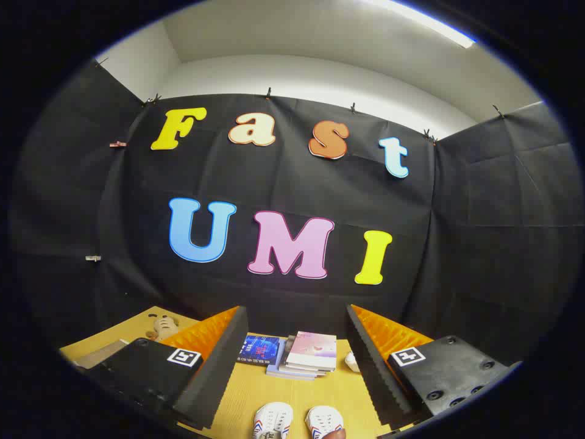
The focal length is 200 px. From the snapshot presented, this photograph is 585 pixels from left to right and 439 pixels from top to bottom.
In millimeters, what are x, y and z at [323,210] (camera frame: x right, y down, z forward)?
(134, -47, 849)

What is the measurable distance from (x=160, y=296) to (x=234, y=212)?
673 millimetres

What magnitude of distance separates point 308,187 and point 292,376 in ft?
2.736

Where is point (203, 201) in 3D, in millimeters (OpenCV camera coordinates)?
(-409, -97, 852)

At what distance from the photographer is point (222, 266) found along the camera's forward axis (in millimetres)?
827

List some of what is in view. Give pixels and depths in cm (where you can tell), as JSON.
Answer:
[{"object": "wooden table", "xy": [264, 392]}, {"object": "blue book", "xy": [261, 349], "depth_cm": 54.7}, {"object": "small plush toy", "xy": [163, 326], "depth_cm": 54.4}]

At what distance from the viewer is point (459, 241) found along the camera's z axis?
69.5 centimetres

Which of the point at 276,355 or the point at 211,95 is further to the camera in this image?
the point at 211,95

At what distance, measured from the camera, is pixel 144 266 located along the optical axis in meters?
0.830

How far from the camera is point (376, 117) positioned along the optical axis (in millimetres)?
913

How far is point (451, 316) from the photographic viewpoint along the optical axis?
59.2 cm

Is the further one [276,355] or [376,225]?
[376,225]

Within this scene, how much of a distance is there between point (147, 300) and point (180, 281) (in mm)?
306

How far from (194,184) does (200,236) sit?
0.283m

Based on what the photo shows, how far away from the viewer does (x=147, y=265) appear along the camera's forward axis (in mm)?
830

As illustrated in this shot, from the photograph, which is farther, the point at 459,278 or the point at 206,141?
the point at 206,141

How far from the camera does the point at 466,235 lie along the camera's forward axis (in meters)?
0.662

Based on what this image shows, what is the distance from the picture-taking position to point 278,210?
0.848 meters
